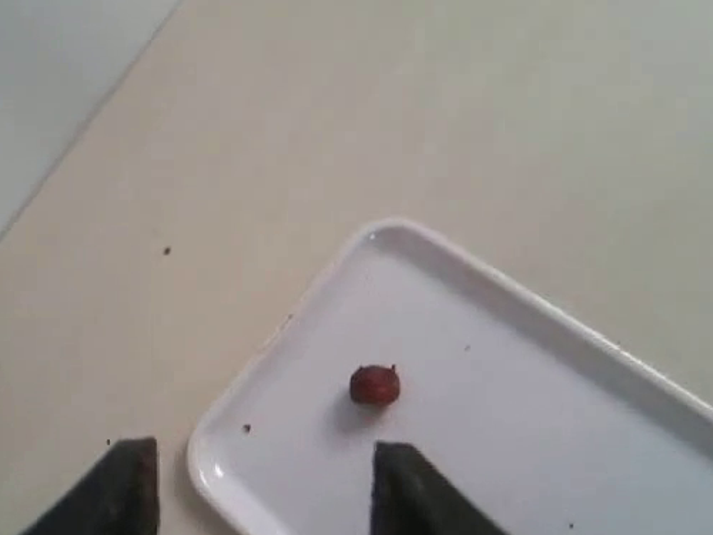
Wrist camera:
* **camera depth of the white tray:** 0.345m
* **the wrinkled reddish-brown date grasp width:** 0.026m
